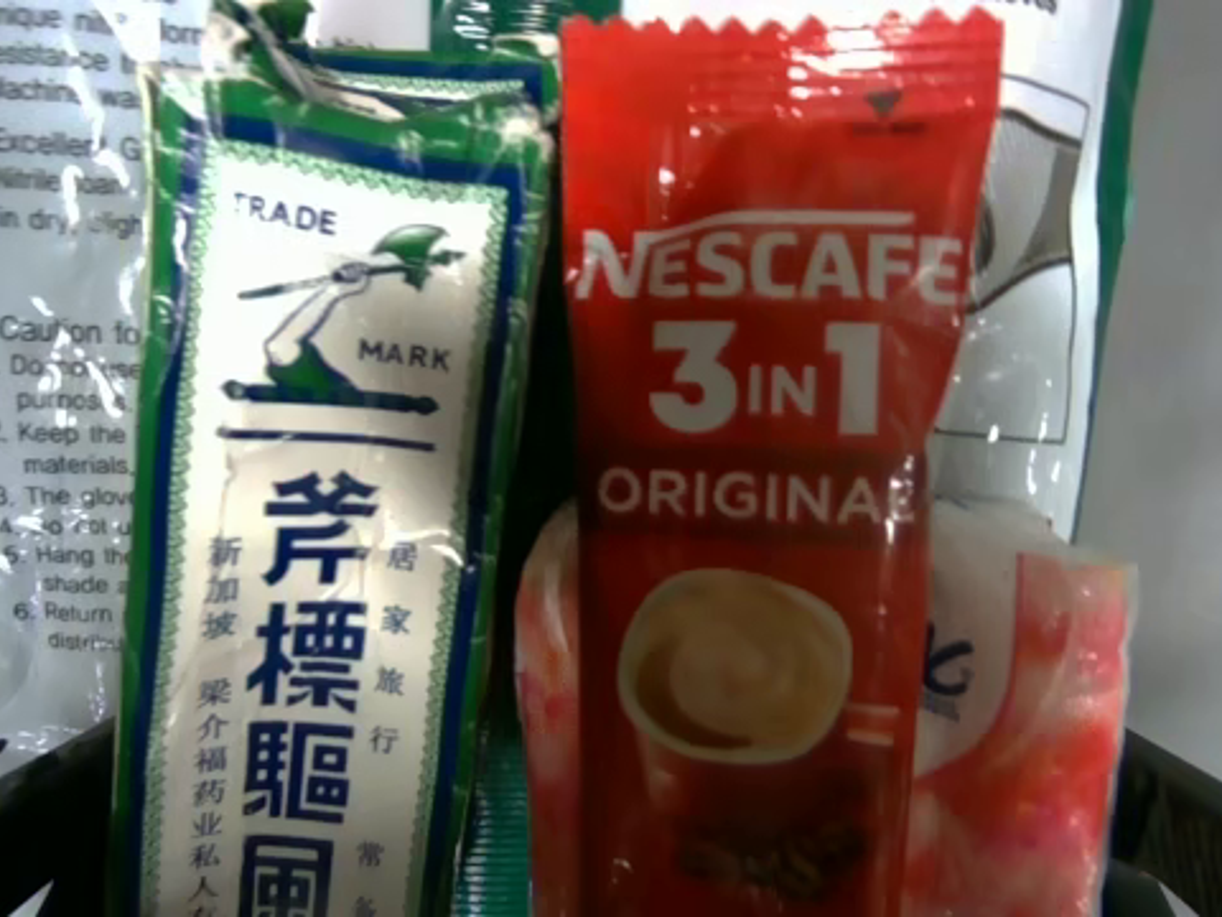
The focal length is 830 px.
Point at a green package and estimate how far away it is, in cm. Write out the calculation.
Position in the image: (350, 217)
Endpoints: (139, 476), (503, 491)
Span in pixels = √((503 − 139)² + (491 − 476)²) = 364 px
Physical span ≈ 2.8 cm
Depth = focal length × physical span ÷ span in pixels = 830 × 2.8 ÷ 364 = 6.4 cm
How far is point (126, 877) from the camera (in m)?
0.07
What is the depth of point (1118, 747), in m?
0.07
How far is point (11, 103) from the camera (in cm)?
8.2
